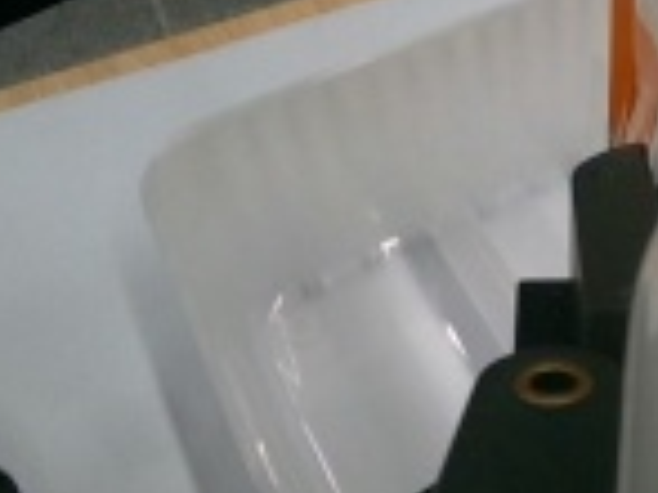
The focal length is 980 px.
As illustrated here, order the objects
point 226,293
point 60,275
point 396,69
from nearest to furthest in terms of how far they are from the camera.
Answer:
point 396,69 < point 226,293 < point 60,275

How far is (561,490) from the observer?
6.0 centimetres

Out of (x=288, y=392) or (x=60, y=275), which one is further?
(x=60, y=275)

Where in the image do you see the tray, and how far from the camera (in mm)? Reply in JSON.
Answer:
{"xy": [364, 239], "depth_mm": 384}

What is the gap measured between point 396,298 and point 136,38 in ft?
3.351

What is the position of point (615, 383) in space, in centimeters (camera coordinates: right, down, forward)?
(2.1, 1.0, 7.0)

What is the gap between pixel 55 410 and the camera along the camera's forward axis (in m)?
0.379

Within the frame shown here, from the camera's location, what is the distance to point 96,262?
41.6 centimetres

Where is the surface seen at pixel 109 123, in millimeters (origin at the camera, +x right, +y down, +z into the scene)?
(-92, -55, 461)

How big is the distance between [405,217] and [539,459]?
324mm

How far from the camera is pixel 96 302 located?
40.4 cm

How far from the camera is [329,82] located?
0.330 meters

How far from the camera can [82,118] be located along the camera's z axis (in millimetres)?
466

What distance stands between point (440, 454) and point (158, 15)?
109.7 centimetres

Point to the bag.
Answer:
(655, 60)

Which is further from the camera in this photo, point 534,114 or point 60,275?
point 60,275

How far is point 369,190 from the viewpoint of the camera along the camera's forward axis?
1.211 feet

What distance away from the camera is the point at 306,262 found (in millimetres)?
380

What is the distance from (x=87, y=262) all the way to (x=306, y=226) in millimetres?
98
